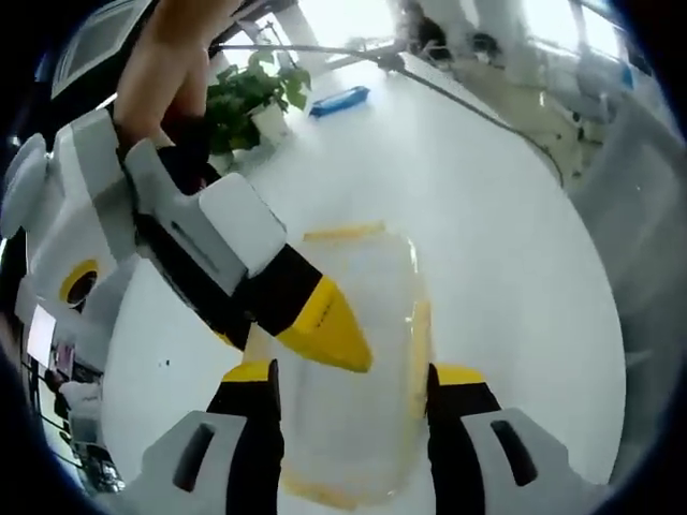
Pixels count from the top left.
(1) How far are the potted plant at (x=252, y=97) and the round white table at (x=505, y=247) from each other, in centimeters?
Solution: 56.8 cm
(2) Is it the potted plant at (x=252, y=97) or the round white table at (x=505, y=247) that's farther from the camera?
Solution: the potted plant
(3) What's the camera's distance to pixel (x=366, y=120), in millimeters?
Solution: 437 mm
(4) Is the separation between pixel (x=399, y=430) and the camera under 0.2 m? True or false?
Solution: true
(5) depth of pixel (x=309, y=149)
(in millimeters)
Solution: 442 mm
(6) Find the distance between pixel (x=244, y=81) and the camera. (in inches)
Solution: 14.6 in
